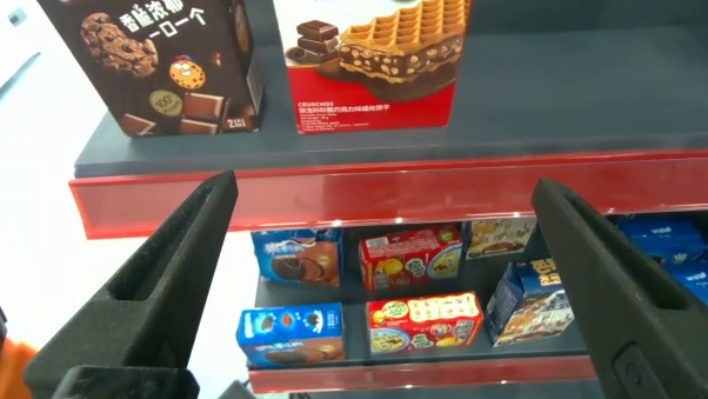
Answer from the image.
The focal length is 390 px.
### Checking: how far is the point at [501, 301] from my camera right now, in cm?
The point at [501, 301] sits about 46.7 cm away.

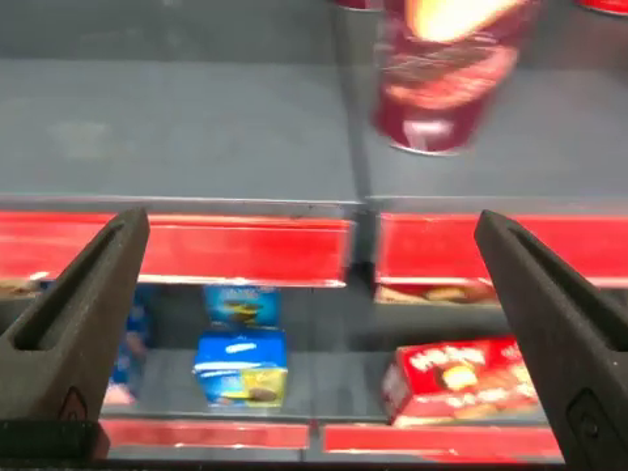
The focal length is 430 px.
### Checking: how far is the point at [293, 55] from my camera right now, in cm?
The point at [293, 55] sits about 31.5 cm away.

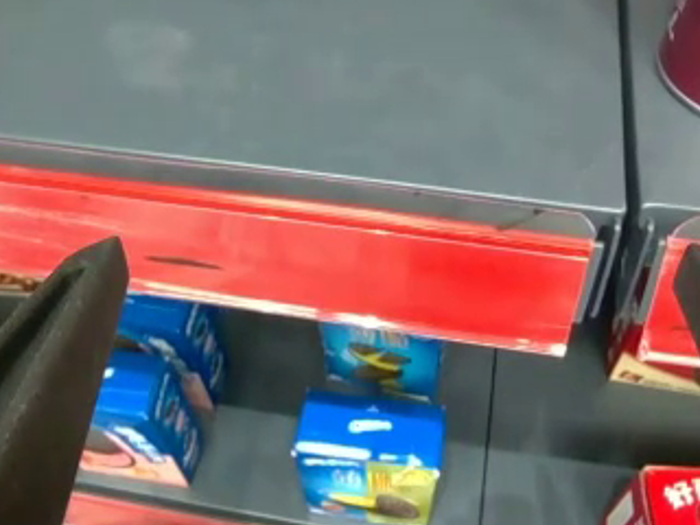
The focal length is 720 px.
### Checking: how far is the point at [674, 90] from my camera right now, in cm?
The point at [674, 90] sits about 23.1 cm away.

